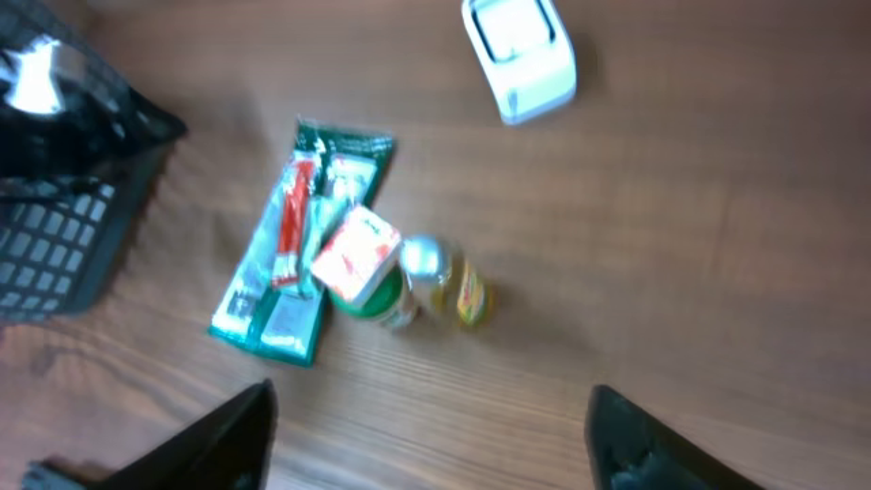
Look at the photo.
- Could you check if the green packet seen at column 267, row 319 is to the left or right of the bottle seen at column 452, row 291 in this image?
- Left.
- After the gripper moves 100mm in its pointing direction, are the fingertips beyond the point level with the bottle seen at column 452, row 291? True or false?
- False.
